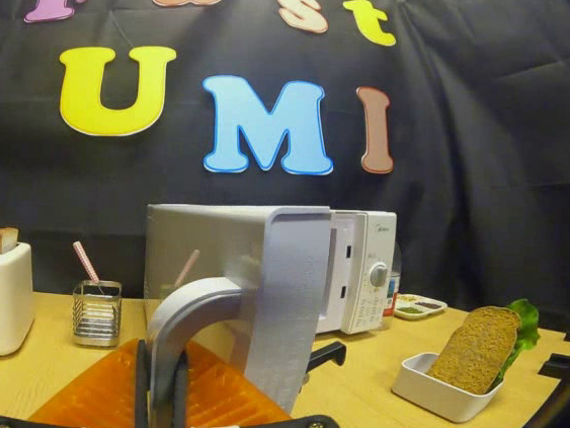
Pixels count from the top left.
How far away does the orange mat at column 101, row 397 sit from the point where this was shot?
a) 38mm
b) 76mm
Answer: b
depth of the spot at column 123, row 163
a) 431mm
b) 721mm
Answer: b
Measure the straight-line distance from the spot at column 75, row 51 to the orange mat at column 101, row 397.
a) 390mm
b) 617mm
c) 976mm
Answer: c
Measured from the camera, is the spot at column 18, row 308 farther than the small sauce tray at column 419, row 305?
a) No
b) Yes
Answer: a
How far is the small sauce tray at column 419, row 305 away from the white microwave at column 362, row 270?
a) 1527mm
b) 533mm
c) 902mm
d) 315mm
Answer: d
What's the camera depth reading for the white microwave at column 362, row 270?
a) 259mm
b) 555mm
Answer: b
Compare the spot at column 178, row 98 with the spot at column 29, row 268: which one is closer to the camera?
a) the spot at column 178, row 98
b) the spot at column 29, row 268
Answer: b
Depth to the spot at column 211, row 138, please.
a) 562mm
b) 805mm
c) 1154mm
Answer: b
